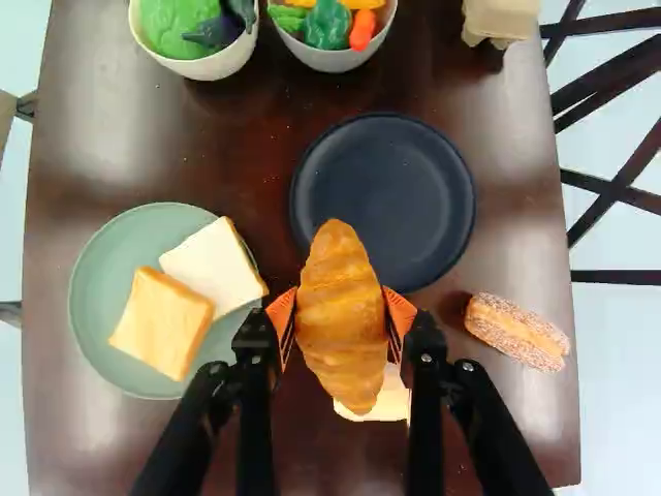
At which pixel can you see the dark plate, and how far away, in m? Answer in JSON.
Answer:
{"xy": [398, 196], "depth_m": 0.352}

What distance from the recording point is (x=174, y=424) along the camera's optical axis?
94 mm

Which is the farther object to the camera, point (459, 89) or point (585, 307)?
point (585, 307)

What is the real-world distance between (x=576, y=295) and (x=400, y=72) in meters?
1.27

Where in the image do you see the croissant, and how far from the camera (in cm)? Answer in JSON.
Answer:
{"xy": [339, 346], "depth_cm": 15.4}

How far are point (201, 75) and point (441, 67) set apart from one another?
34.7 cm

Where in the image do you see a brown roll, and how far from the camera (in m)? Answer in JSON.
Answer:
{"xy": [516, 331], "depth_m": 0.293}

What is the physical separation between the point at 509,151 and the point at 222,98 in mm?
435

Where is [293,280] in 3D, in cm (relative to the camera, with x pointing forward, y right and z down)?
(34.6, -6.6, 3.1)

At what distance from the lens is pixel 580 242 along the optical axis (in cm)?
107.4

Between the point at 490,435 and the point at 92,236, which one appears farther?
the point at 92,236

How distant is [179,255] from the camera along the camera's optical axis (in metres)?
0.32

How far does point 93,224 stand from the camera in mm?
346

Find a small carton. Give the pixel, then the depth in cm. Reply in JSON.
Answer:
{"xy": [499, 19], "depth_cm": 32.1}

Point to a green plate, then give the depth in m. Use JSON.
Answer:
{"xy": [91, 300], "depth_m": 0.329}

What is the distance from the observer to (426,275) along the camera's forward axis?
0.34 metres

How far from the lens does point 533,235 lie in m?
0.36

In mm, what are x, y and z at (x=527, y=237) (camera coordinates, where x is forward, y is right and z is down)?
(357, 273, -31)

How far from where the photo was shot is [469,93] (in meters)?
0.37

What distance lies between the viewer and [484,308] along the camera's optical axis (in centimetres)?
30.7

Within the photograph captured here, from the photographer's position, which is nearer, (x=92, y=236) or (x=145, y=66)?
(x=92, y=236)

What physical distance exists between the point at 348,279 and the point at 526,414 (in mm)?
374
